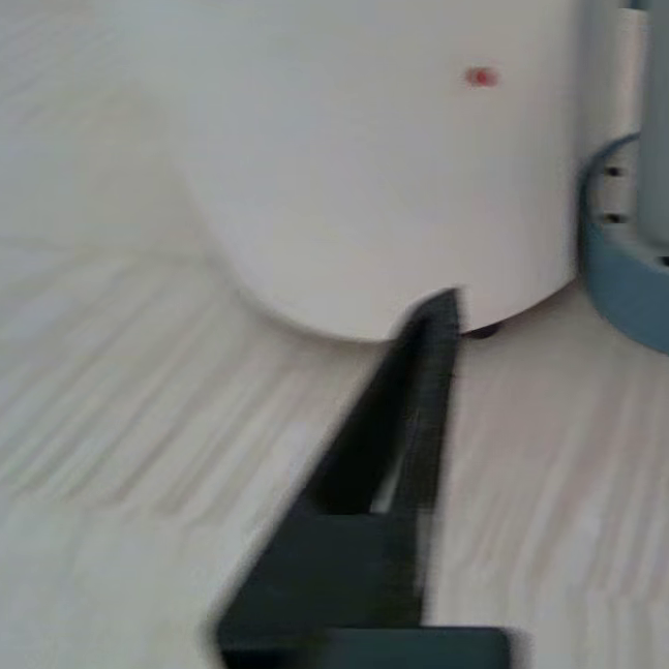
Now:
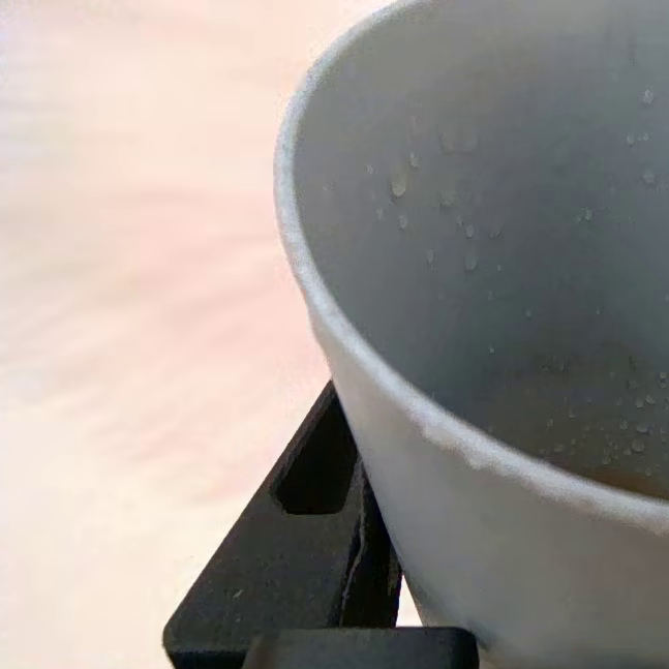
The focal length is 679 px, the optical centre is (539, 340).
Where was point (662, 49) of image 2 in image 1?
out of view
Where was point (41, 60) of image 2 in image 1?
out of view
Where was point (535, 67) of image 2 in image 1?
out of view
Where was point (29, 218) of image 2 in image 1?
out of view
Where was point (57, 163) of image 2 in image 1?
out of view
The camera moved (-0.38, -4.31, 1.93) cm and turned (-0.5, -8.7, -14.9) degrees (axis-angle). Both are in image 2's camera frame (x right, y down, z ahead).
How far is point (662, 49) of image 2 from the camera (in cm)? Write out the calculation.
In image 1: out of view, so can't triangulate
Estimated depth ≈ 9.8 cm
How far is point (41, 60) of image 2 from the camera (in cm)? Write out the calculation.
In image 1: out of view, so can't triangulate
Estimated depth ≈ 53.2 cm
